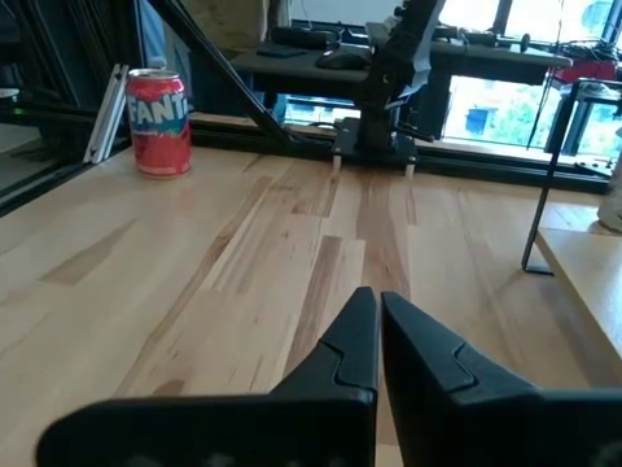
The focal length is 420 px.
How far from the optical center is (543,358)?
0.30 metres

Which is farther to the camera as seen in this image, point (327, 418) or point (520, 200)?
point (520, 200)

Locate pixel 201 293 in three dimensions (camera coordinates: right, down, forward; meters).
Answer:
(-0.088, 0.049, 0.348)

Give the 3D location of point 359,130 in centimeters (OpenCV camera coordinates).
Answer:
(7.3, -15.3, 62.0)

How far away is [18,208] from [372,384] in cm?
50.5

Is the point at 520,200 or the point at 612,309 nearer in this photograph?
the point at 612,309

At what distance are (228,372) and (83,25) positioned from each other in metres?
2.75

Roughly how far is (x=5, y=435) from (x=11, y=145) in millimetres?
3509

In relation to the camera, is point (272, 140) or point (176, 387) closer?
point (176, 387)

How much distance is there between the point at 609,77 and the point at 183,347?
2.60 m

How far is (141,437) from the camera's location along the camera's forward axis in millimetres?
36

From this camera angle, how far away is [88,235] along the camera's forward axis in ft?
1.37

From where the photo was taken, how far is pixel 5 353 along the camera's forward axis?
287 mm

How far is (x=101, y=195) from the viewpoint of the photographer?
0.49m

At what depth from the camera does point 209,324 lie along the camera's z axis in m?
0.32

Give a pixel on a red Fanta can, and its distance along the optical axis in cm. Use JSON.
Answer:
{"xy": [161, 122], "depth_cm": 50.0}

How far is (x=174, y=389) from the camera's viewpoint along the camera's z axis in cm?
26.5

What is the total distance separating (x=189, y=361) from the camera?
286 mm
